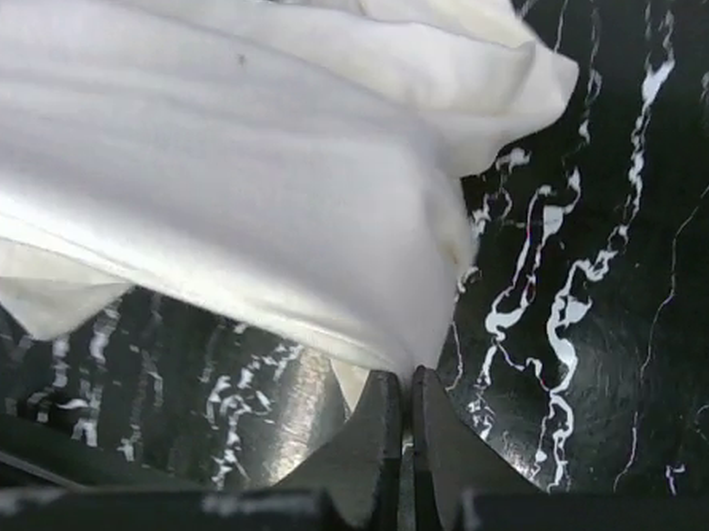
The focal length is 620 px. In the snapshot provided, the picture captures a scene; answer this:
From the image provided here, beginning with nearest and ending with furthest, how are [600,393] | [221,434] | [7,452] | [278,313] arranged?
[278,313]
[600,393]
[221,434]
[7,452]

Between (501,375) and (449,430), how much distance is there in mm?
317

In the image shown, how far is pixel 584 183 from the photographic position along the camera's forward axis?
1.310 ft

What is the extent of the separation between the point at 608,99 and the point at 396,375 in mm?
332

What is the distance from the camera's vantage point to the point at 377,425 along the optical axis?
0.344 feet

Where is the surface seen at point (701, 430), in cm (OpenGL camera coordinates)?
(21.7, -10.3, -36.4)

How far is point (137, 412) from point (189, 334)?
2.87 inches

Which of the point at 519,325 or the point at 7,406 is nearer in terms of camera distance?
the point at 519,325

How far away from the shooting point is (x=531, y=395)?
15.61 inches

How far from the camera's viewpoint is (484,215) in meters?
0.416

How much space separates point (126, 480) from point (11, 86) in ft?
1.158

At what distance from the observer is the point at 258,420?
450mm

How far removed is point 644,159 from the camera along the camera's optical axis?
38.9 centimetres

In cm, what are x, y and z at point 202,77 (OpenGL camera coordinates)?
(-4.9, 6.2, -21.3)

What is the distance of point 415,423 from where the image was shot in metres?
0.108

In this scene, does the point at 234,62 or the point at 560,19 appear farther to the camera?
the point at 560,19

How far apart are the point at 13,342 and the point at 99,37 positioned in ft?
1.239

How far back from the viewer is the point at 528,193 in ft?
1.342

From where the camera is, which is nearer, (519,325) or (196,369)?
(519,325)

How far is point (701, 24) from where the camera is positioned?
38.7 cm

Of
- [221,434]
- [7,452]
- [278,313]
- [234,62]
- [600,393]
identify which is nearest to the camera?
[278,313]

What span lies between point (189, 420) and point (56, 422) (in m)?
0.115

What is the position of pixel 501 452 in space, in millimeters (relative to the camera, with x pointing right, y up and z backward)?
(97, -124, -399)
